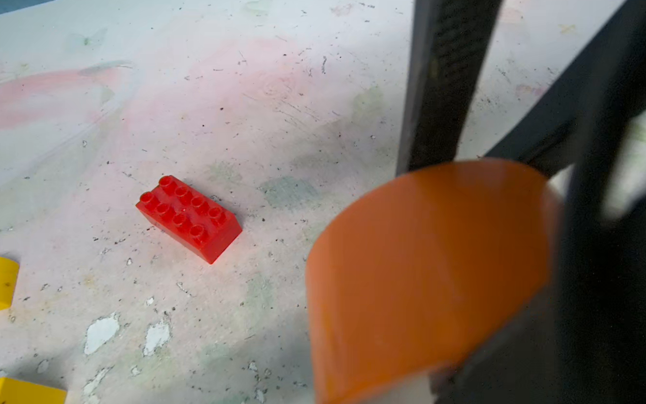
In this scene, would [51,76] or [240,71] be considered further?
[51,76]

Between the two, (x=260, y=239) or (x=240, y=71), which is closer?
(x=260, y=239)

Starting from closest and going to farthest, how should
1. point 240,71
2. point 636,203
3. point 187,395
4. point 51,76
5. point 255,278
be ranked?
point 636,203, point 187,395, point 255,278, point 240,71, point 51,76

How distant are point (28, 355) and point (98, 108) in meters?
0.216

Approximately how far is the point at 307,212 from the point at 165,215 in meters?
0.092

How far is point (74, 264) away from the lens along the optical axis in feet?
0.800

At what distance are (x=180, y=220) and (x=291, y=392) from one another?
125mm

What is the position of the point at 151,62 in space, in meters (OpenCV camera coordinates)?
(-0.174, -0.133, 0.382)

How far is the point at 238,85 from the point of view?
34.5 centimetres

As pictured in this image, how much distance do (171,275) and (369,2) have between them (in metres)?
0.369

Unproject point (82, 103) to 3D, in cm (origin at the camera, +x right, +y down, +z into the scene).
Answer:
(-22.3, -8.5, 35.2)

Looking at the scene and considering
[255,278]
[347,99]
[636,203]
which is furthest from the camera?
[347,99]

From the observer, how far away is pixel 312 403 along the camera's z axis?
0.172m

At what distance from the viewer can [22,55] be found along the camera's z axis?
0.416 meters

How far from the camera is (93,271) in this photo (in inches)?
9.41

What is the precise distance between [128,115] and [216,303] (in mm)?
209

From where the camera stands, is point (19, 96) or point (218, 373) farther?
point (19, 96)

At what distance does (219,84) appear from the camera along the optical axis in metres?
0.348

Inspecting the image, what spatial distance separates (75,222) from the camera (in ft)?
0.874

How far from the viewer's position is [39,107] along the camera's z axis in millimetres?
356

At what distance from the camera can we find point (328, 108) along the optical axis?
0.312 meters

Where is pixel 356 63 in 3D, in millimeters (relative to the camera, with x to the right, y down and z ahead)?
(36, -132, 349)

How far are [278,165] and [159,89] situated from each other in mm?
161
